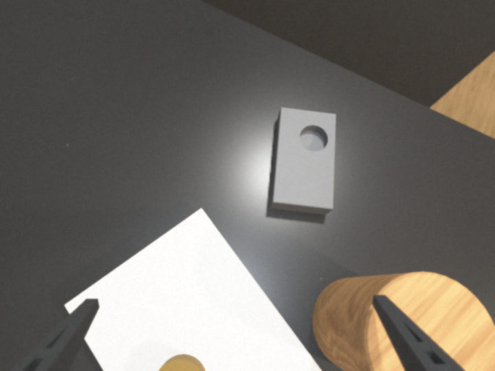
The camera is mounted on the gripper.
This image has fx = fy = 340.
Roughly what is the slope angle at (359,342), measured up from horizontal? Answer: roughly 90°
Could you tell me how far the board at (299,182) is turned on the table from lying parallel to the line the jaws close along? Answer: roughly 83°
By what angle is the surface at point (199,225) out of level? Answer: roughly 0°
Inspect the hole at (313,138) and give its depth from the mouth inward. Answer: roughly 0.008 metres
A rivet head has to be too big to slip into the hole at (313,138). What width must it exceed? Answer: roughly 0.019 metres
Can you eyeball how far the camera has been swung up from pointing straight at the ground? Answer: roughly 17°
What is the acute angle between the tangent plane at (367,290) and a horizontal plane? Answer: roughly 90°
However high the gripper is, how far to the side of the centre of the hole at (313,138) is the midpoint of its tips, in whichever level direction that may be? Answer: roughly 0.113 metres
